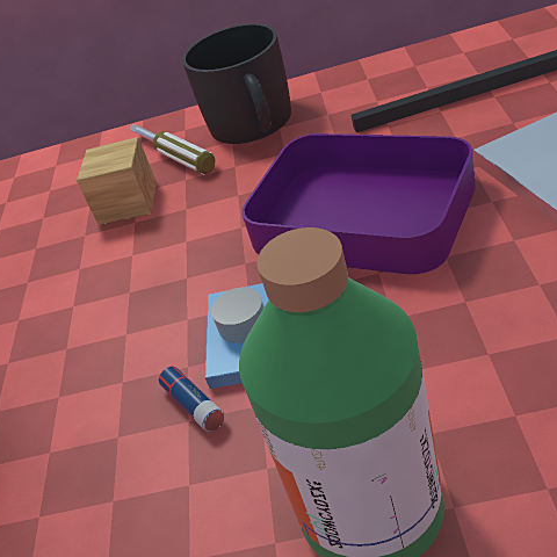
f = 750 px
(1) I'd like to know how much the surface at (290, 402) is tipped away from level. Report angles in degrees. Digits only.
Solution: 56
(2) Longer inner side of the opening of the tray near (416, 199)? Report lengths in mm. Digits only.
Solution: 136
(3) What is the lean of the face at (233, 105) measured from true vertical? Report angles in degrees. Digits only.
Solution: 2
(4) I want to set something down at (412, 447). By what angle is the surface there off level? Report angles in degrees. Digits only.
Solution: 90
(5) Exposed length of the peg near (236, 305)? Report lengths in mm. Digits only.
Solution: 16
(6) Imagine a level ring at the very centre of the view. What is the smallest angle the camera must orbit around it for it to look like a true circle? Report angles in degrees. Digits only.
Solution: 50
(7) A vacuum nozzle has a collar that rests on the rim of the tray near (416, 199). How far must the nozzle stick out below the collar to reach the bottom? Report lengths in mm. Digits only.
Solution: 28
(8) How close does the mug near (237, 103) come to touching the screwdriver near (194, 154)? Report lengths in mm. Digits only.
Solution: 24
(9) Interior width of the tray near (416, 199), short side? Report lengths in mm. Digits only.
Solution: 106
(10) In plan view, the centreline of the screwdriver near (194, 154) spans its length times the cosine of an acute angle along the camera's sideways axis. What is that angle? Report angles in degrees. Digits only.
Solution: 49
